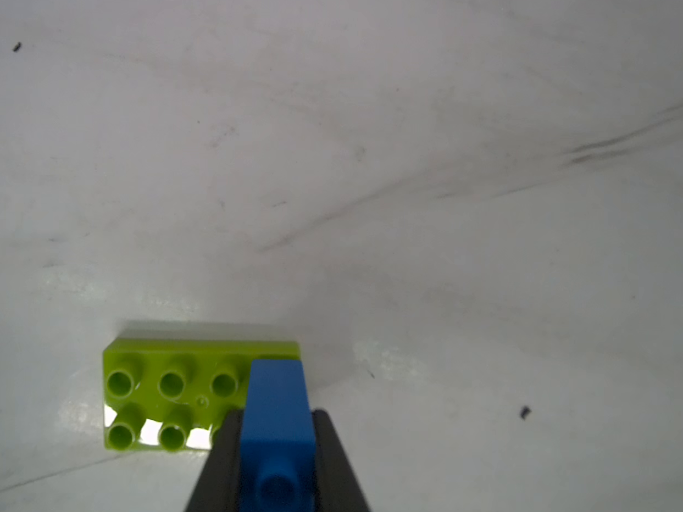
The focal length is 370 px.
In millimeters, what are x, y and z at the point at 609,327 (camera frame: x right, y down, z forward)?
(89, 22, 146)

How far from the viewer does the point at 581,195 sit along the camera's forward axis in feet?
0.451

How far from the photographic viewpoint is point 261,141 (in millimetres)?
115

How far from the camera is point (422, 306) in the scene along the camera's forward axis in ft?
0.437

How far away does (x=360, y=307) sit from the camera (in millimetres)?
129

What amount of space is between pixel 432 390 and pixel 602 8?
128 millimetres

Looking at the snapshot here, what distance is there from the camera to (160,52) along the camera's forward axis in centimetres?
10.5

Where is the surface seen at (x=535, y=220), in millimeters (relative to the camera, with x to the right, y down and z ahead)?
(63, -12, 136)

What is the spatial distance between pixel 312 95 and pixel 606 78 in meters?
0.096

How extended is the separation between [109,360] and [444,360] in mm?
111

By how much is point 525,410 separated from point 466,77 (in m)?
0.107

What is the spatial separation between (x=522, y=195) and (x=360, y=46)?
70 mm

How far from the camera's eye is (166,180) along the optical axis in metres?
0.111

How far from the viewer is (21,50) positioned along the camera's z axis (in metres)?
0.096

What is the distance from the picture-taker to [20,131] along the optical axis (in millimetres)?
99

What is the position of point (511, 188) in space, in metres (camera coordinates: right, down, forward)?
(0.054, -0.022, 0.133)

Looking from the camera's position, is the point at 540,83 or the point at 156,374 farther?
the point at 540,83

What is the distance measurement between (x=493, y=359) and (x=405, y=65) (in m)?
0.097

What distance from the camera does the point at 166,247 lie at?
0.114 m

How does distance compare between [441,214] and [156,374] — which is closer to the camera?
[156,374]
